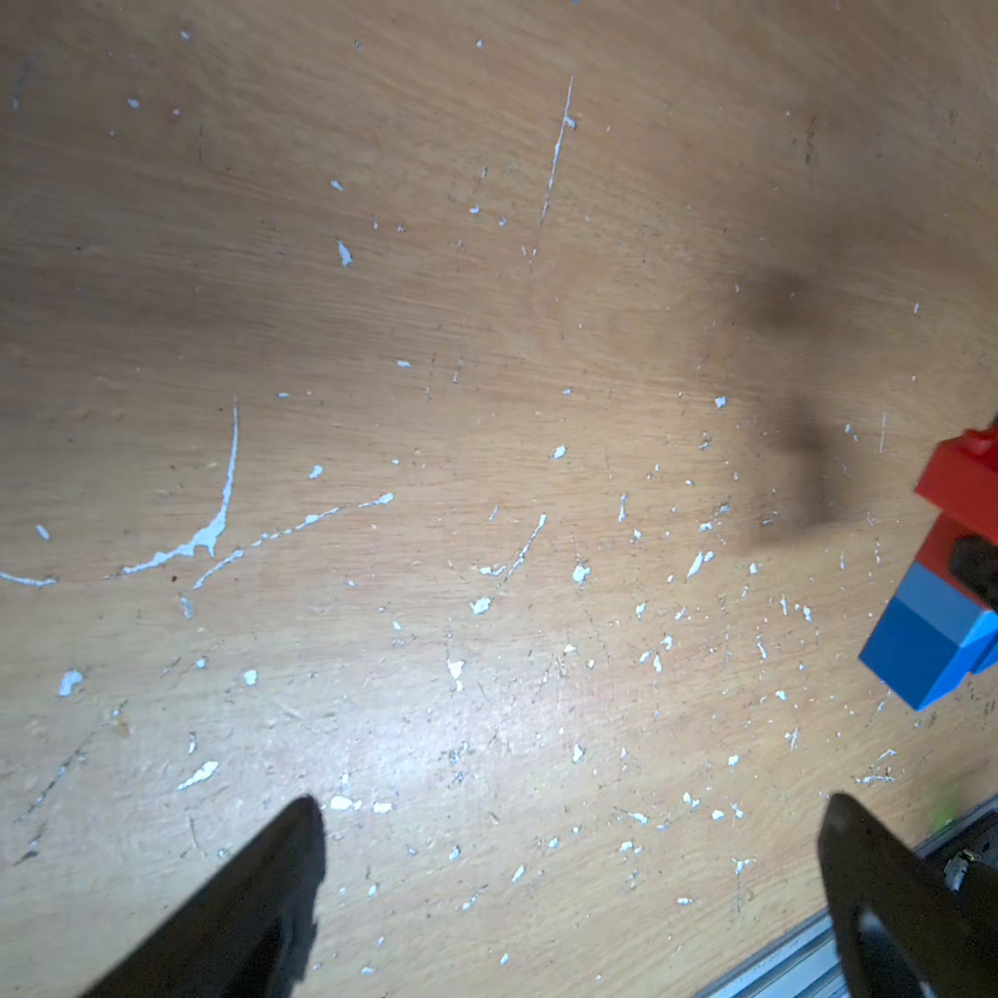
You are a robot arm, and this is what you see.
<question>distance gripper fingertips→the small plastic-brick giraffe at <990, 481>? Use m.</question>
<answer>0.186</answer>
